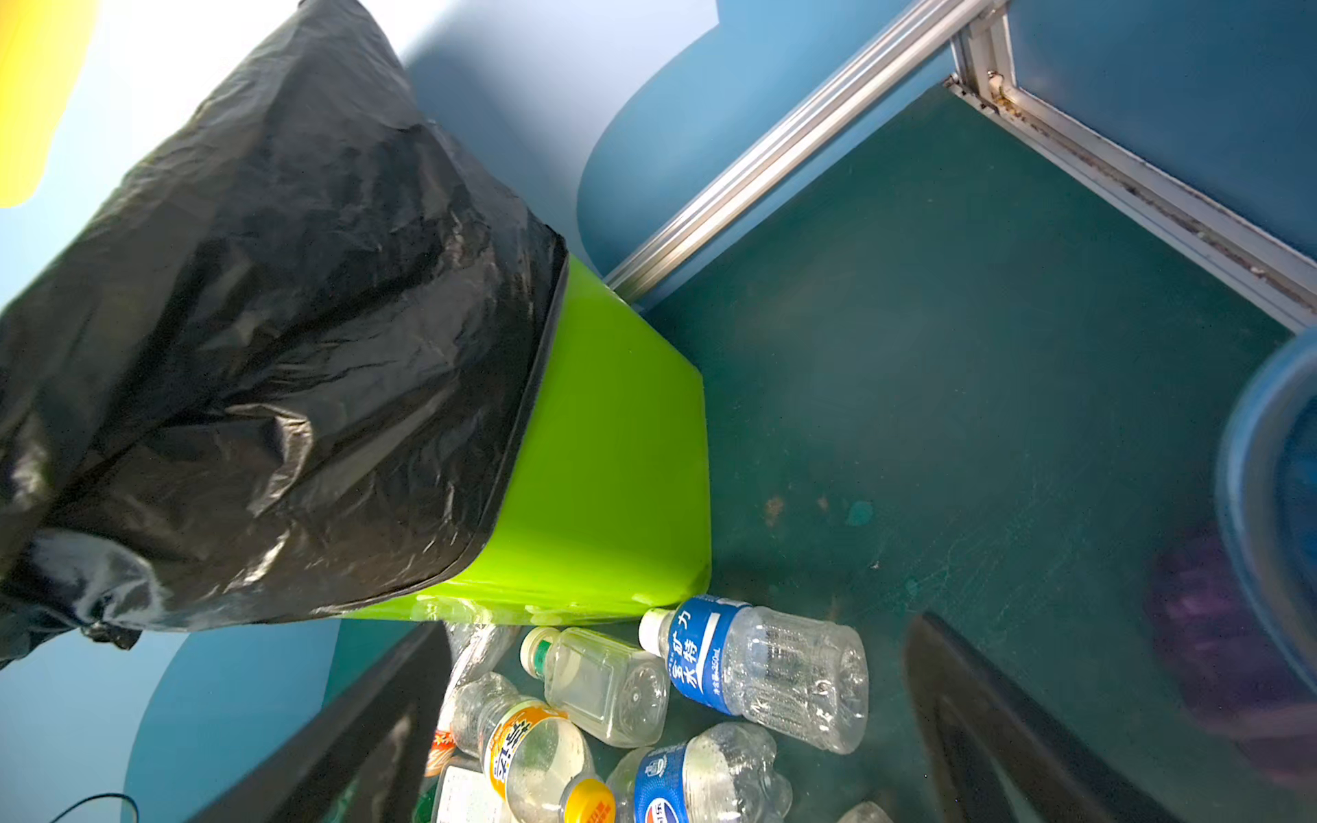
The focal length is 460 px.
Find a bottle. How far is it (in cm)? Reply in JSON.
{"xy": [770, 666], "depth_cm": 27.6}
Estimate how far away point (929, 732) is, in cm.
8.6
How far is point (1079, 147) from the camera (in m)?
0.383
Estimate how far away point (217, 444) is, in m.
0.160
